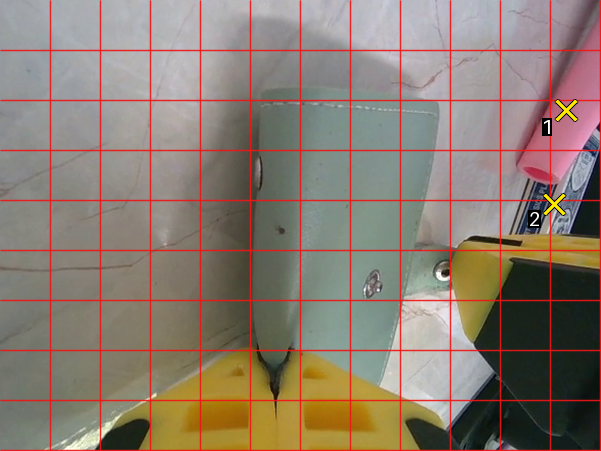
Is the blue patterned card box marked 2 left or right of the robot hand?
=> Right.
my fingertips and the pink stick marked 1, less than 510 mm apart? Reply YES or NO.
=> YES.
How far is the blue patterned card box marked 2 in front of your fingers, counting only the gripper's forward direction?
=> About 144 mm.
